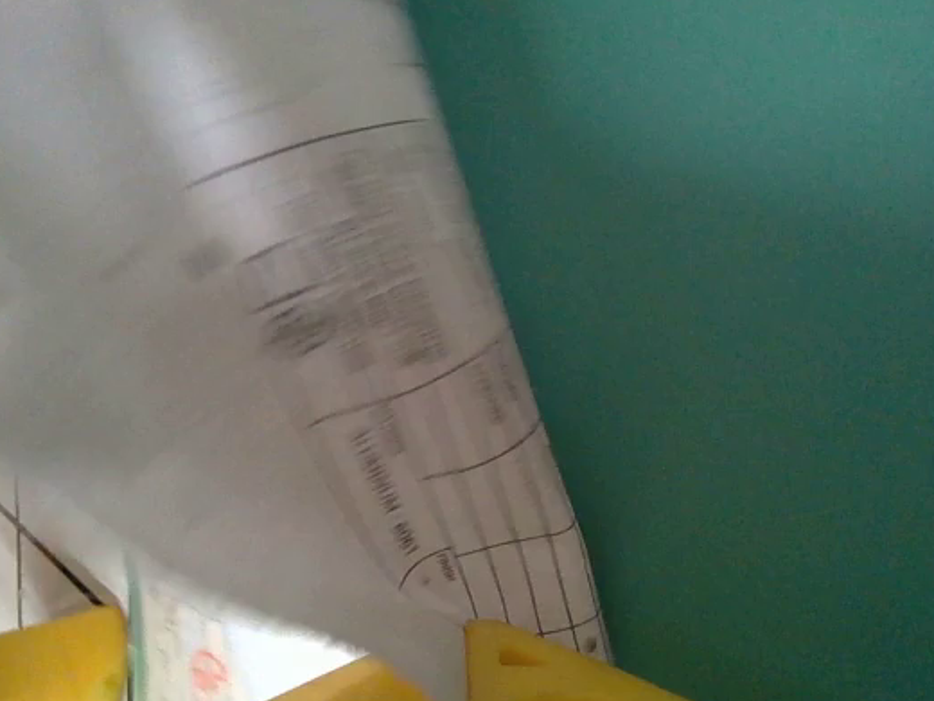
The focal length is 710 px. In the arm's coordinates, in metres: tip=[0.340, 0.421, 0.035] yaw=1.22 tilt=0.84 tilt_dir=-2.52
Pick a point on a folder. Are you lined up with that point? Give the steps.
Folder: at (740, 286)
Spot straight below the gripper: (552, 624)
Error right in the picture ~ 0.031 m
Error up in the picture ~ 0.047 m
Picture right, in the arm's axes = (cos(yaw), sin(yaw)) = (cos(1.22), sin(1.22)) = (0.344, 0.939)
Picture up, in the arm's axes = (-sin(yaw), cos(yaw)) = (-0.939, 0.344)
Move = error right * picture right + error up * picture up = 0.031 * (0.344, 0.939) + 0.047 * (-0.939, 0.344) = (-0.033, 0.045) m
Goal = tip + move = (0.340, 0.421) + (-0.033, 0.045) = (0.307, 0.466) m
Length of the move = sqrt((-0.033)**2 + 0.045**2) = 0.056 m
Lined up (within 0.02 m)? 0.056 >= 0.02, so no
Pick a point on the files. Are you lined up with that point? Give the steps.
Files: at (290, 324)
Spot straight below the gripper: (552, 624)
Error right in the picture ~ -0.055 m
Error up in the picture ~ 0.049 m
Picture right, in the arm's axes = (cos(yaw), sin(yaw)) = (cos(1.22), sin(1.22)) = (0.344, 0.939)
Picture up, in the arm's axes = (-sin(yaw), cos(yaw)) = (-0.939, 0.344)
Move = error right * picture right + error up * picture up = -0.055 * (0.344, 0.939) + 0.049 * (-0.939, 0.344) = (-0.065, -0.035) m
Goal = tip + move = (0.340, 0.421) + (-0.065, -0.035) = (0.275, 0.386) m
Length of the move = sqrt((-0.065)**2 + (-0.035)**2) = 0.074 m
Lined up (within 0.02 m)? 0.074 >= 0.02, so no
